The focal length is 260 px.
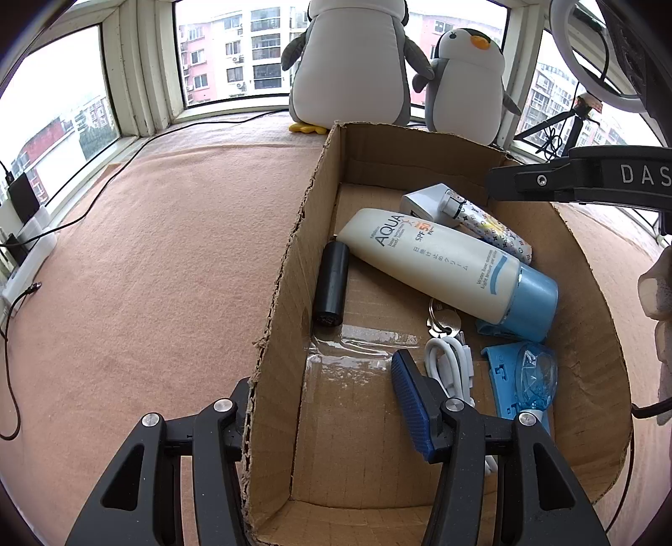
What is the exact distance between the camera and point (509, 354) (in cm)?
12.2

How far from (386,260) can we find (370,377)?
67 millimetres

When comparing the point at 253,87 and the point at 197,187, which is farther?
the point at 253,87

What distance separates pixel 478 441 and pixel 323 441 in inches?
2.85

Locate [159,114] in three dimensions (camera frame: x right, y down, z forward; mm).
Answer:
(-371, -358, 352)

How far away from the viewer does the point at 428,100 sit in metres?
0.304

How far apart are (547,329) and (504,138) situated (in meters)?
0.436

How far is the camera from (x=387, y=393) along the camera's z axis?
0.120m

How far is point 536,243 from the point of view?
15.4cm

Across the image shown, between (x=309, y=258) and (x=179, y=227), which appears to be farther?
(x=179, y=227)

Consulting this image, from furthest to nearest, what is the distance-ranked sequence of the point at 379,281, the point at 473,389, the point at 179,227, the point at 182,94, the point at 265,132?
1. the point at 182,94
2. the point at 265,132
3. the point at 179,227
4. the point at 379,281
5. the point at 473,389

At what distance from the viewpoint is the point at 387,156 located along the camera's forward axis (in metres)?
0.204

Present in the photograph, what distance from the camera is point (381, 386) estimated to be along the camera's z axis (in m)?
0.122

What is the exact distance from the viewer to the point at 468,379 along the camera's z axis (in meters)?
0.103

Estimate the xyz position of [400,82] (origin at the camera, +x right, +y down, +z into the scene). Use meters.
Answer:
(0.088, -0.279, 0.267)

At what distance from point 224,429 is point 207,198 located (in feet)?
0.721

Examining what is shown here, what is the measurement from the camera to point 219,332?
14.0 cm

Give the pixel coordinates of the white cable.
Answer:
(447,363)
